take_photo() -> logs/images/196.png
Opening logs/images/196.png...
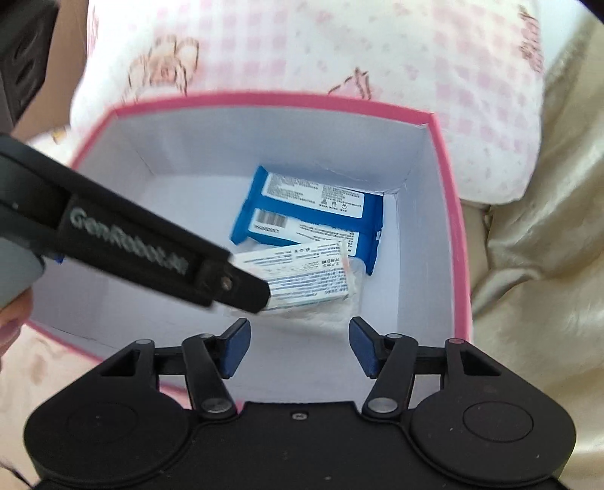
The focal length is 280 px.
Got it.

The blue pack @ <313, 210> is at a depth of 9.4 in.
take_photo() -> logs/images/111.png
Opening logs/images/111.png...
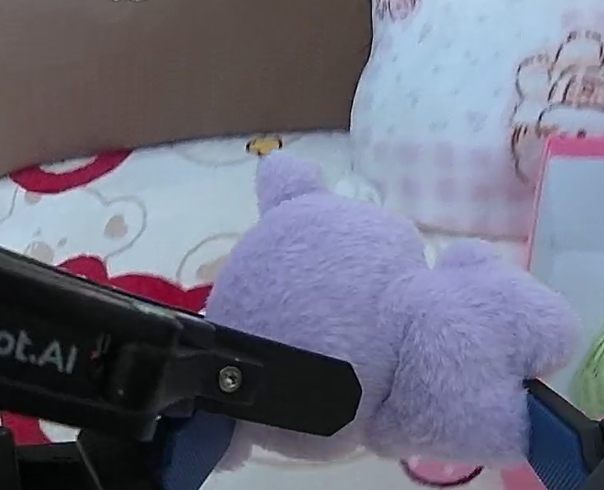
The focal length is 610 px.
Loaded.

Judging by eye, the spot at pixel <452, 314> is 5.2 in from the camera.
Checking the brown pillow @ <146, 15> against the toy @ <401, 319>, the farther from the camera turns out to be the brown pillow.
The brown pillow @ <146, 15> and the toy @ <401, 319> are 20.2 in apart.
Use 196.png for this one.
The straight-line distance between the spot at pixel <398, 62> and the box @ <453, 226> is 7.0 in.
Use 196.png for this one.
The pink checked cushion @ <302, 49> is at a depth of 8.2 in.
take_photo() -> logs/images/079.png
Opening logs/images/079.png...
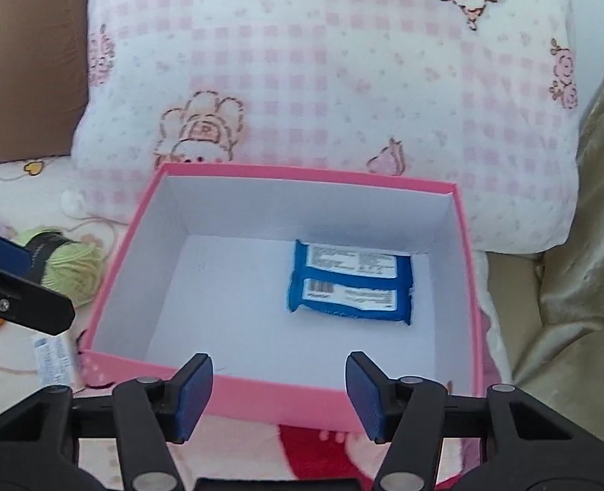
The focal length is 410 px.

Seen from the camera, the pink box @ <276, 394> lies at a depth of 10.6 in.
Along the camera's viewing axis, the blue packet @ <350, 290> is 15.7 in out.
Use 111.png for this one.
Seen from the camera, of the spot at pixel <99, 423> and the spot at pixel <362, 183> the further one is the spot at pixel <362, 183>.
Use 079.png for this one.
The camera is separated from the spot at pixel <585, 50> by 19.1 in.
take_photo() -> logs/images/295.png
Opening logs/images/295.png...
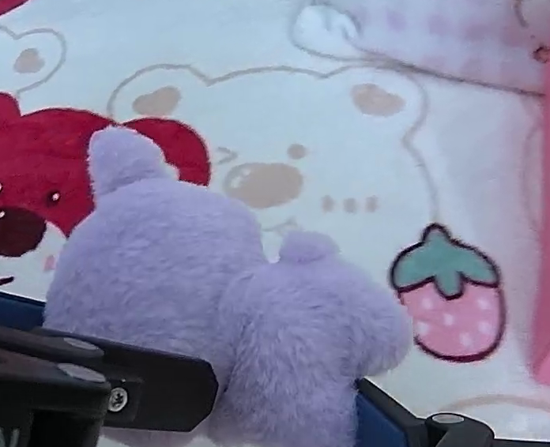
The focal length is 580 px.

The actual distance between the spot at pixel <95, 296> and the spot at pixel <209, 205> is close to 1.6 in.
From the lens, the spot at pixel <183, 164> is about 14.9 in away.
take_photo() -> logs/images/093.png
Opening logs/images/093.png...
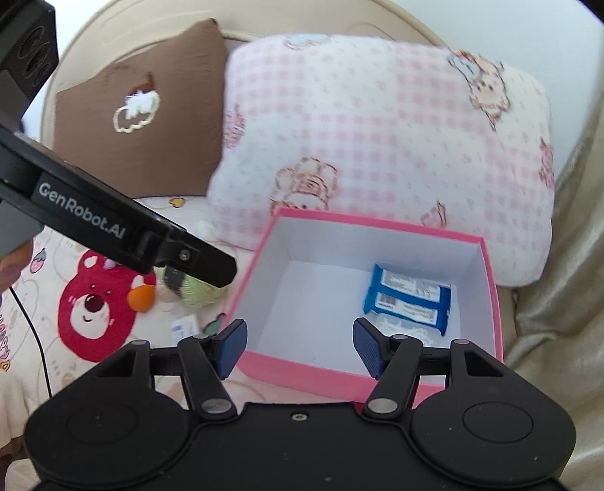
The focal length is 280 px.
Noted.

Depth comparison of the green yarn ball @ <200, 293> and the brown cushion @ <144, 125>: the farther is the brown cushion.
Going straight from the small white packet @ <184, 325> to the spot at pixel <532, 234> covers 22.1 in.
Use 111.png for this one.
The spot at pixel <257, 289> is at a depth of 5.7 in.
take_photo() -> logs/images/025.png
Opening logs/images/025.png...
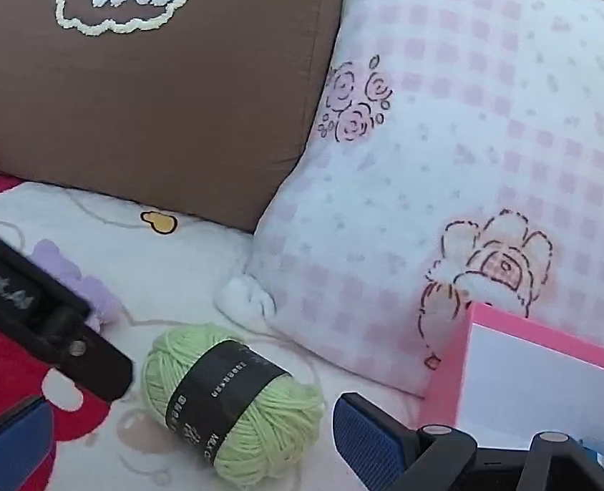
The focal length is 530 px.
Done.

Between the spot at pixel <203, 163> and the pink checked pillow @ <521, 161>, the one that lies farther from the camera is the spot at pixel <203, 163>.
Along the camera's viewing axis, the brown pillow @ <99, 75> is 18.0 in out.
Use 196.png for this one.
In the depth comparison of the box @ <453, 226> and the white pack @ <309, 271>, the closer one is the box.
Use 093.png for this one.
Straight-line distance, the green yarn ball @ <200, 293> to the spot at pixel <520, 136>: 21.5 in.
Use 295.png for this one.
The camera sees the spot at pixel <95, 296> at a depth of 5.7 in.
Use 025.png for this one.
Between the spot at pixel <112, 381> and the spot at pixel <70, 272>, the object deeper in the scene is the spot at pixel <70, 272>.
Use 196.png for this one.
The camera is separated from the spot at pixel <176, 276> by 2.9 in.
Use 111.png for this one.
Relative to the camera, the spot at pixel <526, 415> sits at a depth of 4.7 in.
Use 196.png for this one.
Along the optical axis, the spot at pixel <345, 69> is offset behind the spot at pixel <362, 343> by 4.0 in.
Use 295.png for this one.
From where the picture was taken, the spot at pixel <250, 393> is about 5.1 in away.
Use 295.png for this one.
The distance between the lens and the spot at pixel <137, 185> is 6.5 in.
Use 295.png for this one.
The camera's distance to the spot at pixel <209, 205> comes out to 6.4 in.
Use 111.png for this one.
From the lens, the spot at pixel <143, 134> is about 25.5 in away.
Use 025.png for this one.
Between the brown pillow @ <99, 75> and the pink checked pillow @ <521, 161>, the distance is 14.9 in.
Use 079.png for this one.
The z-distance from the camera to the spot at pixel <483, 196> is 16.7 in.
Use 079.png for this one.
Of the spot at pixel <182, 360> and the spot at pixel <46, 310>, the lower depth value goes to the spot at pixel <46, 310>.
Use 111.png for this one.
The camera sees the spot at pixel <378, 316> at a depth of 5.4 in.
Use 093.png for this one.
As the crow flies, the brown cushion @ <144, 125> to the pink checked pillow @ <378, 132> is 17.5 in.
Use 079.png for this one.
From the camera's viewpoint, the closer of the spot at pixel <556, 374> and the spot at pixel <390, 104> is the spot at pixel <390, 104>.
